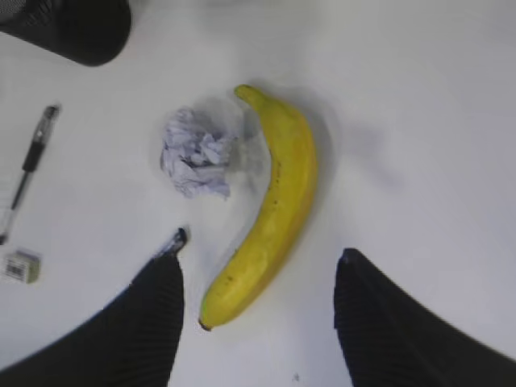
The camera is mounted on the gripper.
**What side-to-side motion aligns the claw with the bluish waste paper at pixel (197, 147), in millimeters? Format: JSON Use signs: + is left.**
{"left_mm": 41}

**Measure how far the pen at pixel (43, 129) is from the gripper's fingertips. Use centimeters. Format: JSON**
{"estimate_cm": 34.8}

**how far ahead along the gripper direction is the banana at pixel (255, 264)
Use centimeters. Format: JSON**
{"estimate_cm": 13.8}

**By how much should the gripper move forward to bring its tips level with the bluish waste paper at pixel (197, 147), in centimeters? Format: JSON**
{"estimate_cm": 19.0}

